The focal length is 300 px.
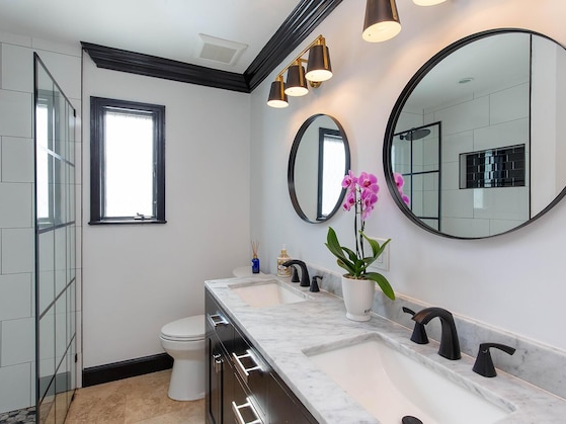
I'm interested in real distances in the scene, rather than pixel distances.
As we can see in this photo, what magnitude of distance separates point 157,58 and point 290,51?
3.53 feet

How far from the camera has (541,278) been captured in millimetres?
807

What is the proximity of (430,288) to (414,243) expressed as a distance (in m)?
0.17

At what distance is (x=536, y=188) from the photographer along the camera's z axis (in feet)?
2.67

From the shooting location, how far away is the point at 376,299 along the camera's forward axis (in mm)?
1268

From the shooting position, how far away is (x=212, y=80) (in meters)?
2.55

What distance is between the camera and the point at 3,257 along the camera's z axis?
1550 mm

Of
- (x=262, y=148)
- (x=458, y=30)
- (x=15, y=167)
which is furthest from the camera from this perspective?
(x=262, y=148)

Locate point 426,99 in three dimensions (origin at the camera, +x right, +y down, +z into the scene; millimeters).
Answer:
(521, -408, 1109)

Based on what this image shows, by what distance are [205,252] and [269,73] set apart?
154cm

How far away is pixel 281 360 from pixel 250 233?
188 centimetres

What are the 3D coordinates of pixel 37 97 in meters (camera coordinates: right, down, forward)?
(-1.12, -0.52, 1.35)

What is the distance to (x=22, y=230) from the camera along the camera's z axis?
1462 millimetres

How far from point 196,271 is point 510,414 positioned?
7.33ft

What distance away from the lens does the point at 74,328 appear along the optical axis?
2091 millimetres

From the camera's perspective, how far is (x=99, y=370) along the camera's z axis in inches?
87.0

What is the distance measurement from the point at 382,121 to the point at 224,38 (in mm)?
1393

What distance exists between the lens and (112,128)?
2.30 metres

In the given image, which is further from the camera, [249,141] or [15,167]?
[249,141]

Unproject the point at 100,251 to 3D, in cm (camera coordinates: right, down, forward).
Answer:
(-136, 30, 224)

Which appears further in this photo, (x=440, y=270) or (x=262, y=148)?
(x=262, y=148)

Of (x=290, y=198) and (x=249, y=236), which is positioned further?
(x=249, y=236)

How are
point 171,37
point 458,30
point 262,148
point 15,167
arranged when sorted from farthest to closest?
1. point 262,148
2. point 171,37
3. point 15,167
4. point 458,30
